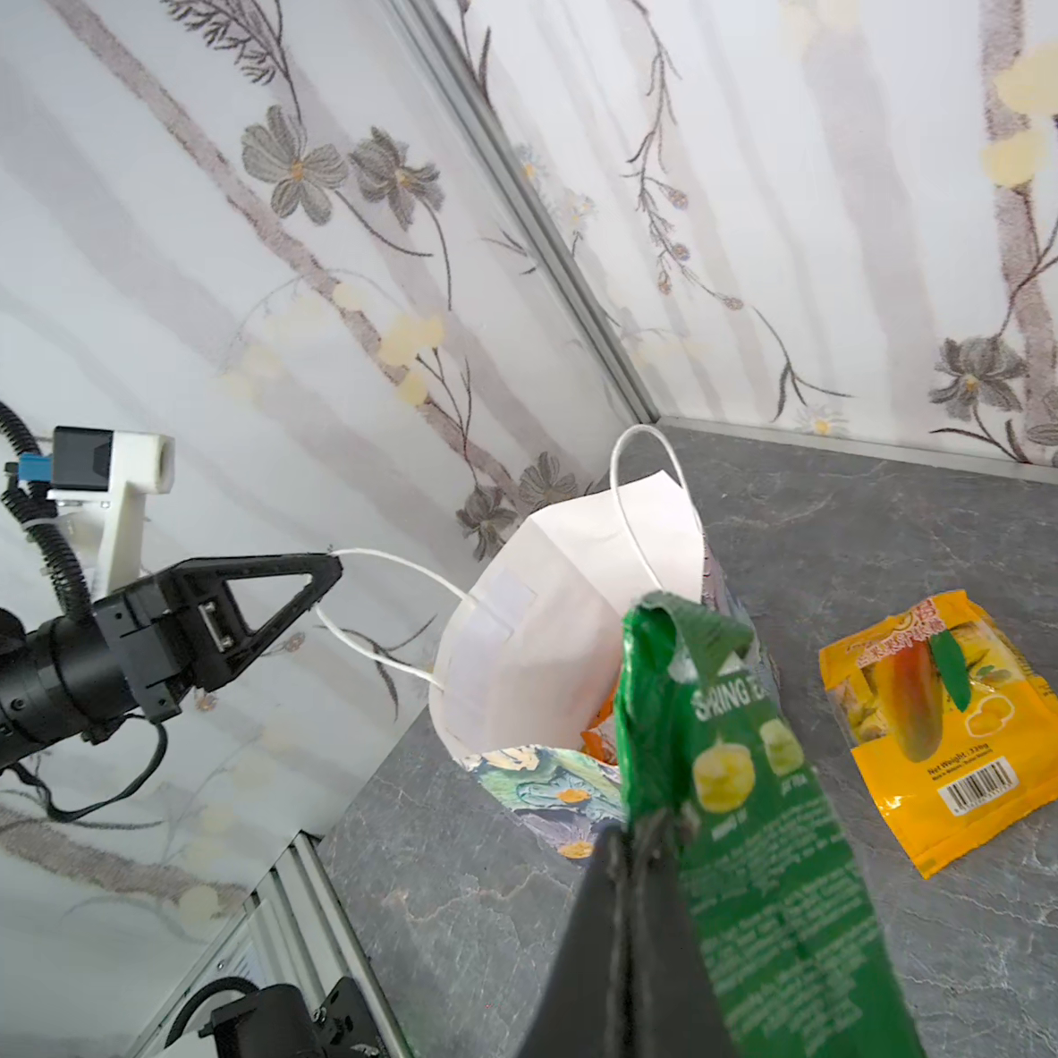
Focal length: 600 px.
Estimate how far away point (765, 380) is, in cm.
77.9
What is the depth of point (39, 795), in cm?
59.4
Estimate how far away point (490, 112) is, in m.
0.72
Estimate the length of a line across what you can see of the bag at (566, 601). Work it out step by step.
True size ≈ 21.1 cm
Edges: (436, 729), (686, 485)
Size in the image = √((686 − 436)² + (729 − 485)²) = 349 px
